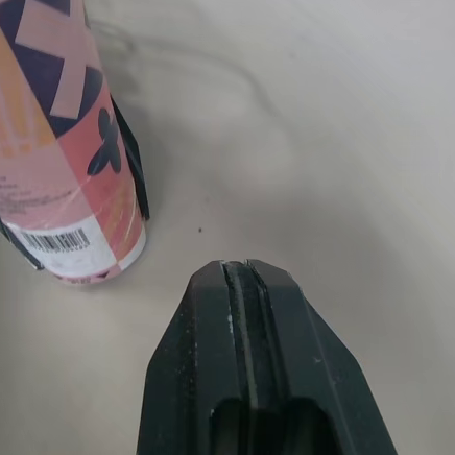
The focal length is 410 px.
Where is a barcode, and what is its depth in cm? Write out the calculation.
Pixel: (70, 241)
Edges: (28, 243), (87, 239)
Size in the image = sqrt((87 - 28)**2 + (243 - 239)**2) = 59 px
Real size ~ 2.4 cm
Distance = focal length * real size / size in the image = 410 * 2.4 / 59 = 16.7 cm
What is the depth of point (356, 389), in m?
0.061
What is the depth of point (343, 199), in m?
0.220
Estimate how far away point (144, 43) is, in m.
0.296
